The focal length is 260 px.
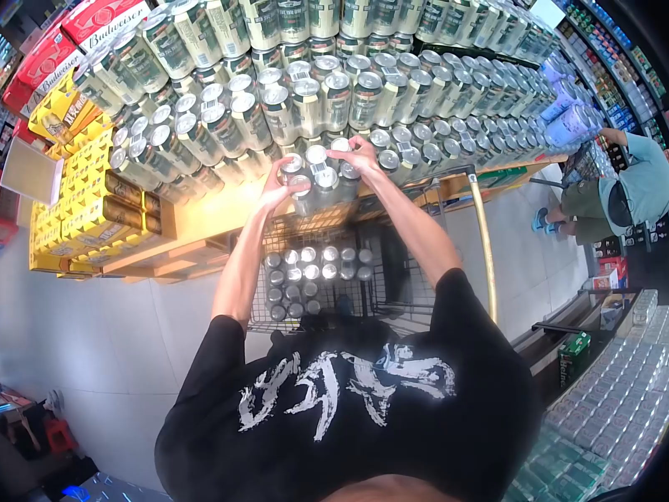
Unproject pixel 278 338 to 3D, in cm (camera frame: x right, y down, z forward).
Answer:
(-15.0, 23.8, 65.9)

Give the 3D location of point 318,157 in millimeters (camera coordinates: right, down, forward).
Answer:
(-37, -228, 596)

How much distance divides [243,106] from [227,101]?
65mm

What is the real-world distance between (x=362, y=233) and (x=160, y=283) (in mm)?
1215

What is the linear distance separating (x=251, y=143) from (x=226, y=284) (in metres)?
0.343

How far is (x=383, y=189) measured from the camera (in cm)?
49.5

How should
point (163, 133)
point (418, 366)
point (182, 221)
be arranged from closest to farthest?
point (418, 366)
point (163, 133)
point (182, 221)

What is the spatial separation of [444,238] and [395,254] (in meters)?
0.438

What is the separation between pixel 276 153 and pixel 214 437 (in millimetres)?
642

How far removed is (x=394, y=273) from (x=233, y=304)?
59.4cm

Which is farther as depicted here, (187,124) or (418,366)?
(187,124)

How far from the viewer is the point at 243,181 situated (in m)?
0.729

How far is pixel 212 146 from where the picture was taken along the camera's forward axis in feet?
1.658

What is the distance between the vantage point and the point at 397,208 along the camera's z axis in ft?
1.568

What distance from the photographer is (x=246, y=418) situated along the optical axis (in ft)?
0.750

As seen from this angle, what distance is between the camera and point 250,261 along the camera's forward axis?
0.464 metres

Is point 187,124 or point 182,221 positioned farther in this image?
point 182,221

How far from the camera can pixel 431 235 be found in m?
0.433

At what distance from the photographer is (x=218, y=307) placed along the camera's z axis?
404 mm

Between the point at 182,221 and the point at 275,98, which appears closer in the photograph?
the point at 275,98

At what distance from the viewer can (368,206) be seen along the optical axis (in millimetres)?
928

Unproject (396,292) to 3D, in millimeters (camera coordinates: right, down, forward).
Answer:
(216, 144, 871)

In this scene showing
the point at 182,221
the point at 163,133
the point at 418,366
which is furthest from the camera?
the point at 182,221
